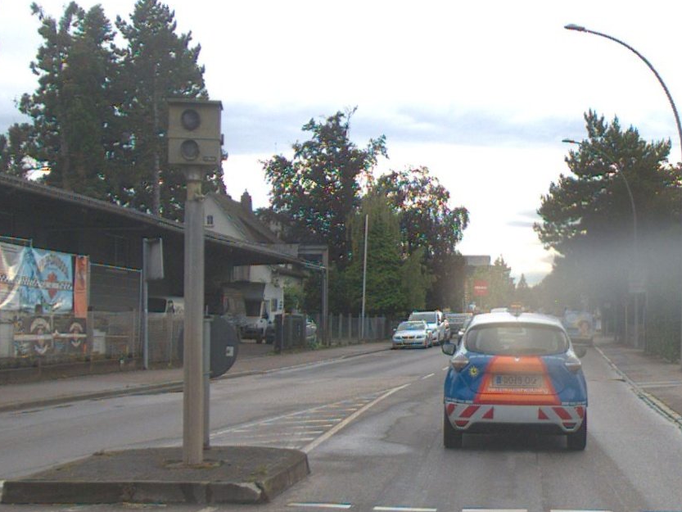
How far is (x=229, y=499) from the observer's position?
34.7 feet

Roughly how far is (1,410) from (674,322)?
88.8 ft

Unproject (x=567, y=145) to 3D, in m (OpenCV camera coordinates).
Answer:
(11.19, -5.25, 64.96)

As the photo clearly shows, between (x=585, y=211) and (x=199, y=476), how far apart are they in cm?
6616

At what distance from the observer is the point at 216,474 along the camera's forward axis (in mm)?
11552

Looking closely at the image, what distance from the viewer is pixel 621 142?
244 feet

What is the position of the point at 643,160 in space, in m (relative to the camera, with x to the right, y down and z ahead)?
(17.43, -5.32, 75.04)

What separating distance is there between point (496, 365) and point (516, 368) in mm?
223

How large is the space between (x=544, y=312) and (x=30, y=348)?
16034 millimetres

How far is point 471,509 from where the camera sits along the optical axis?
10810mm

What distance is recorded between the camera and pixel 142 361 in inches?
1513

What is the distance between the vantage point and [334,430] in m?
18.4

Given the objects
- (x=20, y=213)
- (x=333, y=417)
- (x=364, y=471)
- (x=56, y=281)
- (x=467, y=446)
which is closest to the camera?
(x=364, y=471)

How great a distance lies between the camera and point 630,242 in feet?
244

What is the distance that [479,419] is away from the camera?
14623 mm

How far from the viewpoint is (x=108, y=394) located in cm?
2668

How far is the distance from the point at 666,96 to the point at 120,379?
58.5 ft

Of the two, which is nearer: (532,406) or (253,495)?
(253,495)

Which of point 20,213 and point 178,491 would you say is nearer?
point 178,491

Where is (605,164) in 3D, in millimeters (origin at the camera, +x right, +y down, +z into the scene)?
(15040, -5012, 74383)

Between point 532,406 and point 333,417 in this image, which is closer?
point 532,406

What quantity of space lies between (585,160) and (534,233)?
231 inches

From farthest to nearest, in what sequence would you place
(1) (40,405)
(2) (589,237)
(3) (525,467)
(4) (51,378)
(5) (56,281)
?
1. (2) (589,237)
2. (5) (56,281)
3. (4) (51,378)
4. (1) (40,405)
5. (3) (525,467)
